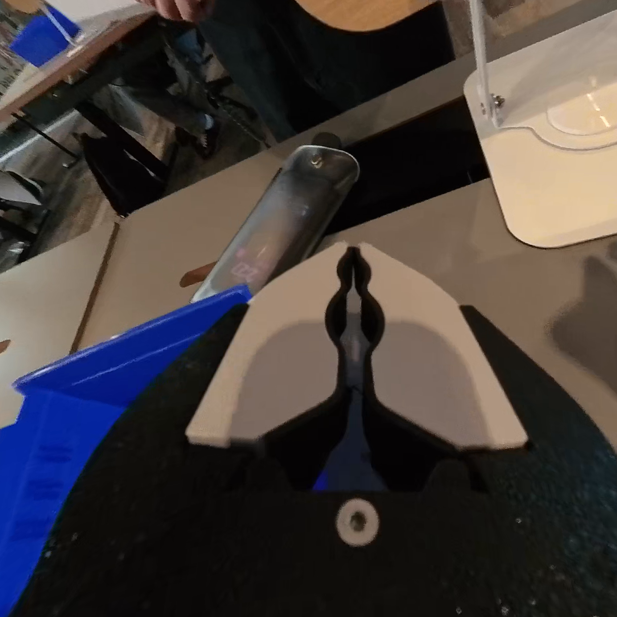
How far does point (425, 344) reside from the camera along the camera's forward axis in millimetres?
82

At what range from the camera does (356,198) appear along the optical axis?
13.55 inches

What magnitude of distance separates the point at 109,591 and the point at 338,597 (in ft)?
0.090

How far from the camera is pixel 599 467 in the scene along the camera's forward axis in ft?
0.188

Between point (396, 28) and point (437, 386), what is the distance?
0.519m

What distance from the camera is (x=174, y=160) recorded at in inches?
93.32

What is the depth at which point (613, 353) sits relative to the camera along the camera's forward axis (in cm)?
19.0

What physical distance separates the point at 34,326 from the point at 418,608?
0.641 m

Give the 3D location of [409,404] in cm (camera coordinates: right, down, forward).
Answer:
(2.0, 1.8, 7.1)

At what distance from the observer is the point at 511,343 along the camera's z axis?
0.080 metres

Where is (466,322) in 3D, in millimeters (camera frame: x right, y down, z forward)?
(40, 3, 87)

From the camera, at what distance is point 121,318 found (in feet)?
1.528

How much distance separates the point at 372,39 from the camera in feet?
1.422

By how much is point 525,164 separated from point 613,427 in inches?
7.72

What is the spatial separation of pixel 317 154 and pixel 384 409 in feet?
1.147

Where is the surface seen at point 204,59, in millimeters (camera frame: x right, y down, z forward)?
(-487, -1198, 1686)

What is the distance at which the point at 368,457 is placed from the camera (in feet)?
0.806

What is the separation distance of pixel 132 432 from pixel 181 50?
1973mm
